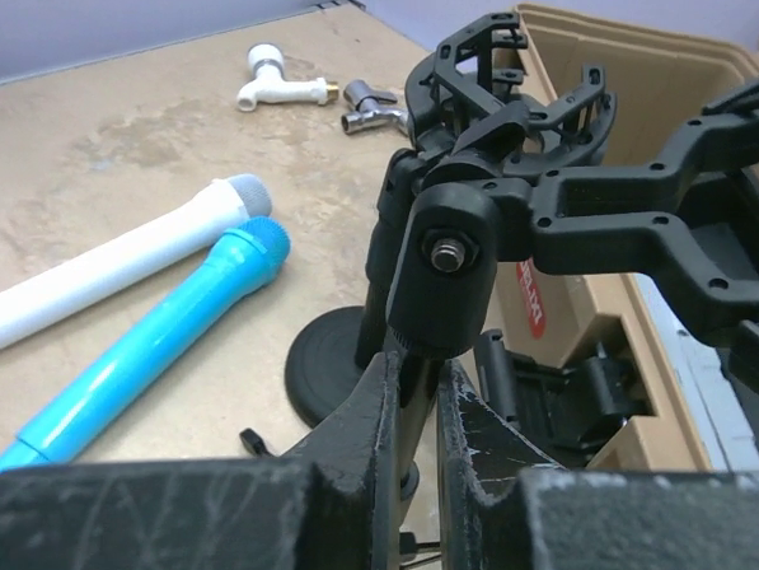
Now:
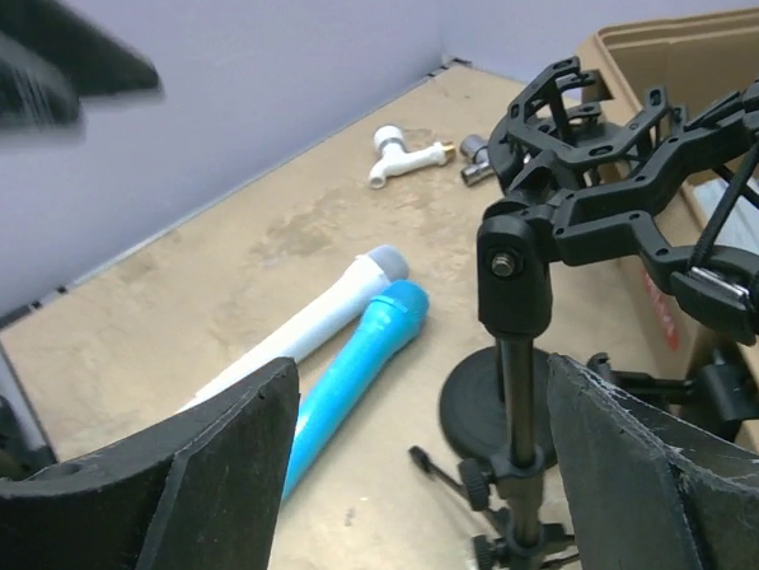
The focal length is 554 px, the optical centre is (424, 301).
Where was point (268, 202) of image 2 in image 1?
[105, 94]
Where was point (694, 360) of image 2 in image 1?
[577, 351]
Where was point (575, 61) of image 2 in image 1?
[515, 17]
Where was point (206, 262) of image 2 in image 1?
[7, 147]
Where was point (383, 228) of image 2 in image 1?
[246, 157]
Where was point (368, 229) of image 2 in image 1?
[227, 154]
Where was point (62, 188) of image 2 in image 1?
out of view
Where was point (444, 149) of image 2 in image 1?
[327, 88]
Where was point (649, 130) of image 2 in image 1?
[580, 109]
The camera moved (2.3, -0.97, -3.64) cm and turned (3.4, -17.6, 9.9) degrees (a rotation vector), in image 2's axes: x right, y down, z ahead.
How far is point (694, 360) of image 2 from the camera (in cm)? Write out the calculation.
Match in image 1: (577, 351)
Lens distortion: small
Without the rotation = (577, 351) rotated by (-3.4, 17.6, -9.9) degrees = (796, 347)
Shift in x = 796 - 694 = 102 px
Pixels from centre = 796 - 424 = 372 px
Depth = (focal length × move right - pixels from centre × move ahead) / shift = (554 × 2.3 - 372 × (-3.64)) / 102 = (1274.2 - (-1354.08)) / 102 = 2628.28 / 102 = 25.8 cm
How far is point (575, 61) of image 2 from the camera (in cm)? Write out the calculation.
Match in image 1: (515, 17)
Lens distortion: small
Without the rotation = (515, 17) rotated by (-3.4, 17.6, -9.9) degrees = (645, 7)
Shift in x = 645 - 575 = 70 px
Pixels from centre = 645 - 424 = 221 px
Depth = (focal length × move right - pixels from centre × move ahead) / shift = (554 × 2.3 - 221 × (-3.64)) / 70 = (1274.2 - (-804.44)) / 70 = 2078.64 / 70 = 29.7 cm
